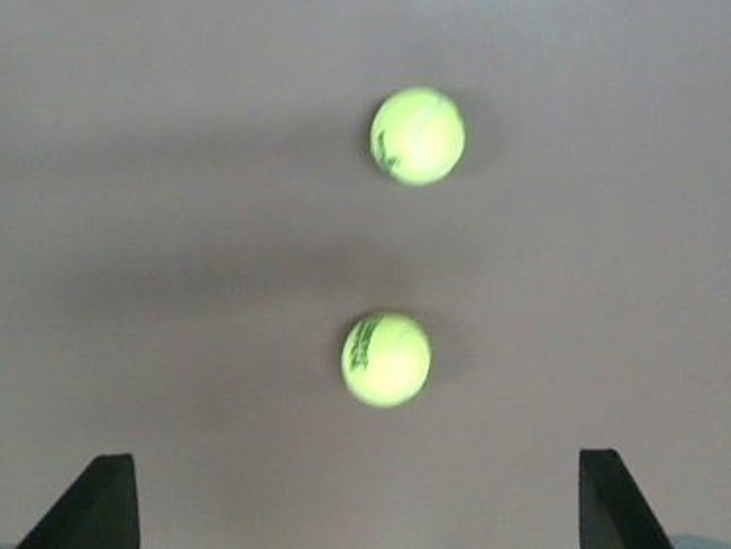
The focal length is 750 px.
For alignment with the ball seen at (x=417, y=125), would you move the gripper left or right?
right
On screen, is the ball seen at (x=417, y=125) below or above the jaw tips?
Above
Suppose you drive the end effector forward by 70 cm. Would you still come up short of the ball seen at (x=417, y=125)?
No
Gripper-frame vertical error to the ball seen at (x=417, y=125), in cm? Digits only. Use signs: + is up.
6.3
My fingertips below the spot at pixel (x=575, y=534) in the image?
No
